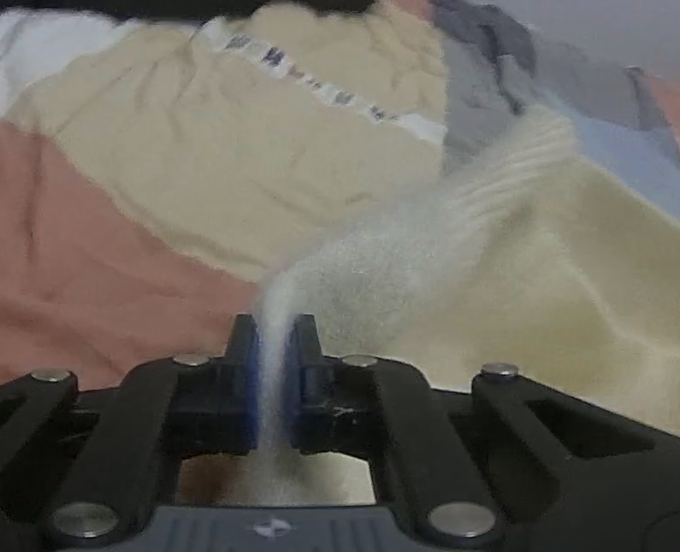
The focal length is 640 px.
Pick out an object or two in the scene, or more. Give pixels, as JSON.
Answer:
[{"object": "cream knit garment", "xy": [619, 312]}]

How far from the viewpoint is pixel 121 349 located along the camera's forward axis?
22.6 cm

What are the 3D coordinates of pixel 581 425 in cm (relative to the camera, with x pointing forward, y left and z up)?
(9.1, -3.7, -2.4)

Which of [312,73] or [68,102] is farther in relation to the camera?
[312,73]

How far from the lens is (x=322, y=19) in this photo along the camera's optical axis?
540 mm

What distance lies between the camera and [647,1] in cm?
154.5

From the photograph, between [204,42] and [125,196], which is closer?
[125,196]

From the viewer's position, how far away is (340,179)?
0.382 metres

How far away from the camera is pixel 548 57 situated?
702mm

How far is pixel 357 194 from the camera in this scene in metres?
0.378

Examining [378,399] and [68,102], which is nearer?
[378,399]

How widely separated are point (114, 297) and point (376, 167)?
0.209 m

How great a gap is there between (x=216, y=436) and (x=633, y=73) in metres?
0.780

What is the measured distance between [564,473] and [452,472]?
0.014 m

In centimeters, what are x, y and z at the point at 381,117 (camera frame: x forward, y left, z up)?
(45.7, -3.1, 11.6)

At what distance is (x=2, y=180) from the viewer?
261mm

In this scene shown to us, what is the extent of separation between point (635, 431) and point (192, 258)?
23.8 cm

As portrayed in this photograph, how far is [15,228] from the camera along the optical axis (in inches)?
9.80
